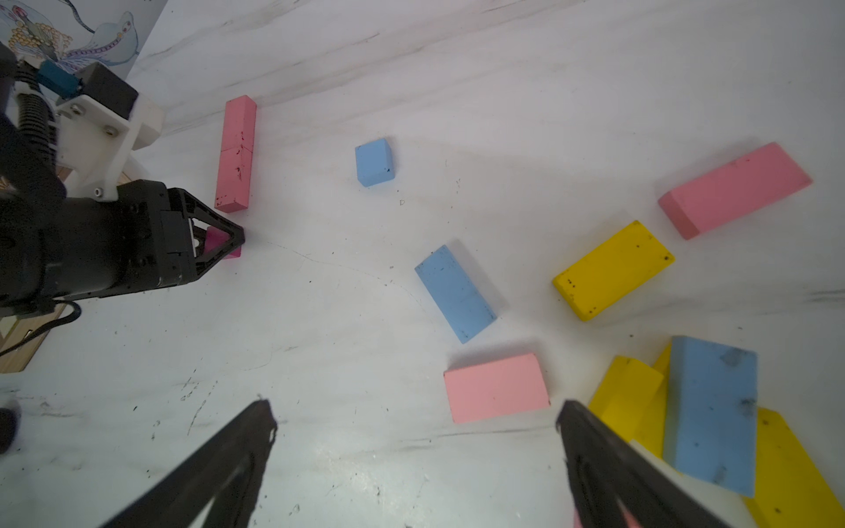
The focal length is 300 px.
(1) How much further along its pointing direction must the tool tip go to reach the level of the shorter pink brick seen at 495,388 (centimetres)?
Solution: 6.8 cm
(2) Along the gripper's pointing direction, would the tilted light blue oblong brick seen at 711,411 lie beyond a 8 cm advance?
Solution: No
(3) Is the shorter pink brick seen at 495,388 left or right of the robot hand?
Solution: Right
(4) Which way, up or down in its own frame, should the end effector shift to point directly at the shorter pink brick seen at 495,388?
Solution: Down
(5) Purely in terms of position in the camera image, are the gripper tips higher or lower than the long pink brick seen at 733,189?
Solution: Lower
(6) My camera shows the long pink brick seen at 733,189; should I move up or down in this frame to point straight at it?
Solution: Up
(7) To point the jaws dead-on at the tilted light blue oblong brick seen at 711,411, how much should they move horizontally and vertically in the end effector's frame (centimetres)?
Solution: 14.3 cm to the right and 3.9 cm down
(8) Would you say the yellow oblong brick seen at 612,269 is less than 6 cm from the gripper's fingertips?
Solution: No
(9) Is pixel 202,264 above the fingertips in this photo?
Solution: Yes
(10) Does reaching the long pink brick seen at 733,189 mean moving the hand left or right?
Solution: Right
